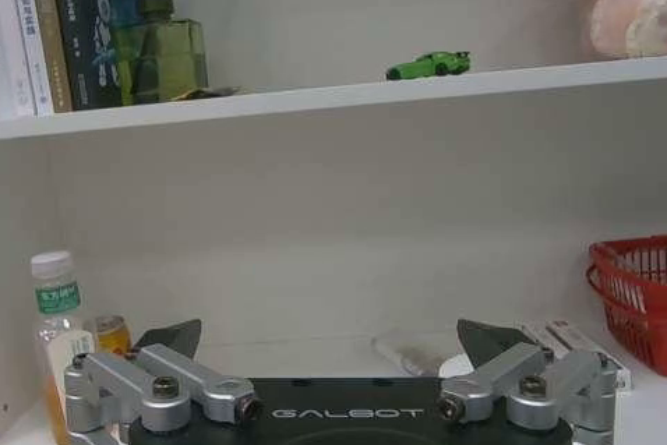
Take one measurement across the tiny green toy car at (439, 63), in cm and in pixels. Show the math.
Actual size ~ 7.5 cm
Opposite edges: (390, 68), (469, 61)
Apparent size = sqrt((469 - 390)**2 + (68 - 61)**2) = 79 px
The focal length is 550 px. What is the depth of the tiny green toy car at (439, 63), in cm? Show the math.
Distance = focal length * actual size / apparent size = 550 * 7.5 / 79 = 52.2 cm
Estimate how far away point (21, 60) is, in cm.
54.9
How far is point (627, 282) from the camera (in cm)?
61.5
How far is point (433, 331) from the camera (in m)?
0.77
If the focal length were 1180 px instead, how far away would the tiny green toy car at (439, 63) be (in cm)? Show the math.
Distance = focal length * actual size / apparent size = 1180 * 7.5 / 79 = 112.0 cm
